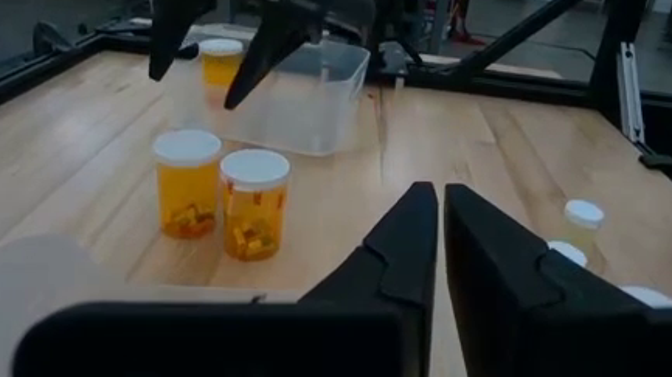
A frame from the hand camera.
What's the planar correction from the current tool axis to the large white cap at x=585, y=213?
4.8 inches right and 5.0 inches down.

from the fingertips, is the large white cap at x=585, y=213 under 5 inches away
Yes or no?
No.

